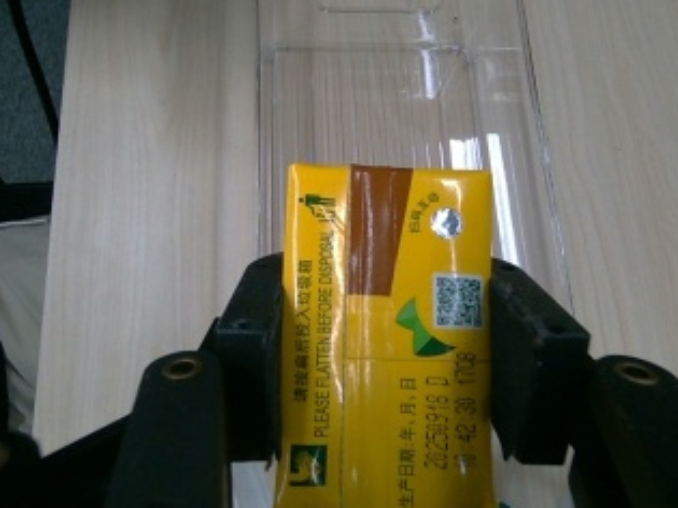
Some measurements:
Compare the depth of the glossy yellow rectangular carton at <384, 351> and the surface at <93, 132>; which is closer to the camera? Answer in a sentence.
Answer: Between the glossy yellow rectangular carton at <384, 351> and the surface at <93, 132>, the lens is nearest to the glossy yellow rectangular carton at <384, 351>.
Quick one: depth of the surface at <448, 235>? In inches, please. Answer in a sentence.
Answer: From the lens, the surface at <448, 235> is about 3.0 in away.
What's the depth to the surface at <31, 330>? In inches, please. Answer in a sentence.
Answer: In camera coordinates, the surface at <31, 330> has a depth of 14.2 in.
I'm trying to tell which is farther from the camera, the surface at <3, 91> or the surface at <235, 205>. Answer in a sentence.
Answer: Of the surface at <3, 91> and the surface at <235, 205>, the one with the larger depth is the surface at <3, 91>.
